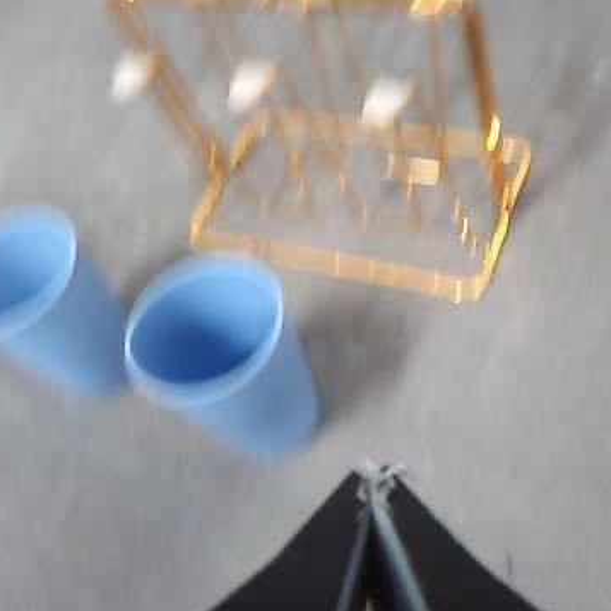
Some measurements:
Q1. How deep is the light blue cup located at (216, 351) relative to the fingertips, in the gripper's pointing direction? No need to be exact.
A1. 12 inches

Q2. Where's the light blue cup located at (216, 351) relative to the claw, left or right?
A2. left

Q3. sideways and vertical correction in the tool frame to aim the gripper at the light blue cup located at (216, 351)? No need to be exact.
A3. left 4 inches, down 4 inches

